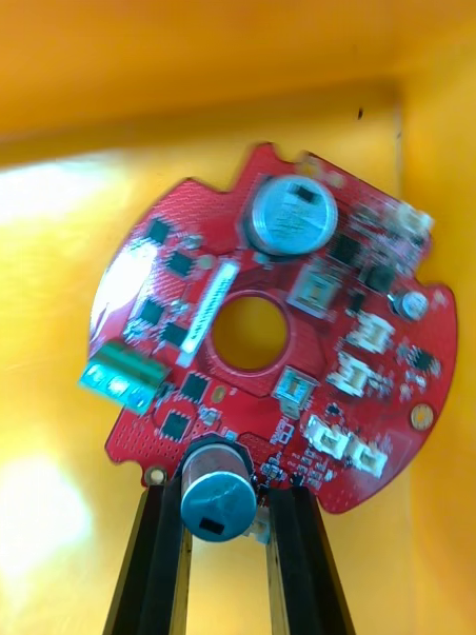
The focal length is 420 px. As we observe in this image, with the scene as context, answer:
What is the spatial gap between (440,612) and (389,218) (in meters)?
0.147

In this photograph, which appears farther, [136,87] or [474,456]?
[474,456]

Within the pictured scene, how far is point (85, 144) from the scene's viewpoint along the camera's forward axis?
0.099m

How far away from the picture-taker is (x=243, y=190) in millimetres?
98

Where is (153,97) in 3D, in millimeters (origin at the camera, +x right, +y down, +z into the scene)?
(-20, -52, 95)

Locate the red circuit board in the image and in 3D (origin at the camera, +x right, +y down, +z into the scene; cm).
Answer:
[335,292], at (2.4, -0.6, 10.3)

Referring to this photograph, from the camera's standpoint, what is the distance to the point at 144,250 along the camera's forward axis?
98 millimetres

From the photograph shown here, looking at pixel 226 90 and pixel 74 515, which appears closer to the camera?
pixel 226 90

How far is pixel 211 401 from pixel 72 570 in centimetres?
8.6

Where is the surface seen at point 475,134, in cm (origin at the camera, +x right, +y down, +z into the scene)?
(5.3, -4.1, 9.0)

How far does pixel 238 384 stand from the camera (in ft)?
0.345

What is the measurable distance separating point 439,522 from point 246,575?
2.74 inches

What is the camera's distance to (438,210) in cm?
10.6

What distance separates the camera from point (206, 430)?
0.349 feet

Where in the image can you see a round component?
(217,494)

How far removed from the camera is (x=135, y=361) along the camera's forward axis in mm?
100

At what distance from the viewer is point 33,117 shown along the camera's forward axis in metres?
0.092
